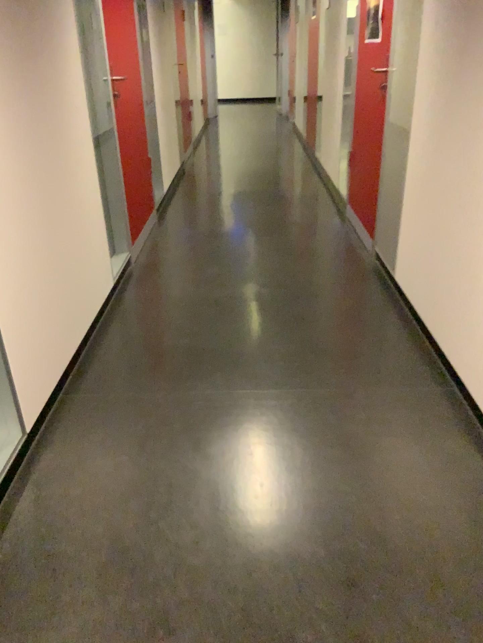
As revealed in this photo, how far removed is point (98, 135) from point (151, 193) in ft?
4.13

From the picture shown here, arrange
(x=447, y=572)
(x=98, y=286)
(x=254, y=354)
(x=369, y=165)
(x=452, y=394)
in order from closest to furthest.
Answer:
1. (x=447, y=572)
2. (x=452, y=394)
3. (x=254, y=354)
4. (x=98, y=286)
5. (x=369, y=165)

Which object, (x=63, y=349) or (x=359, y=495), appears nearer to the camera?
(x=359, y=495)

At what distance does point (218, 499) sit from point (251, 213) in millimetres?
3110

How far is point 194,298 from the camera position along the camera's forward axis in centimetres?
287

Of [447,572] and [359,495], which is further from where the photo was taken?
[359,495]

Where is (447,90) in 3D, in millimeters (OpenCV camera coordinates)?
(783, -848, 2035)

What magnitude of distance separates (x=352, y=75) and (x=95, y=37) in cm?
188

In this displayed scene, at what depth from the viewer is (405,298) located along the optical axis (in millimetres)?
2604

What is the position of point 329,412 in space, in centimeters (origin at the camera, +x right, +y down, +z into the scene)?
(32, 35, 194)

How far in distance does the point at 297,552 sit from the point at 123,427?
780mm

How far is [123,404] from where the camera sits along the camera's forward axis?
2.03 meters

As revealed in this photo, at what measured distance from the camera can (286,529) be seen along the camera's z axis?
58.1 inches

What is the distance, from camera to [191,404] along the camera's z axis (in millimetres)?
2018

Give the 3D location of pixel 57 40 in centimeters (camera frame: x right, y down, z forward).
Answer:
(-71, -107, 209)

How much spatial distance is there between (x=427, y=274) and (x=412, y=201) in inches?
15.8

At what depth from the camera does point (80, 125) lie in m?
2.43

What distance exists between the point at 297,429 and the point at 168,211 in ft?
9.71

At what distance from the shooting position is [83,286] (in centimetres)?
235

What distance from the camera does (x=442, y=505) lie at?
1.54 metres

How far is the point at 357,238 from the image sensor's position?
3604 millimetres

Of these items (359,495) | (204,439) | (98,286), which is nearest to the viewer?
(359,495)
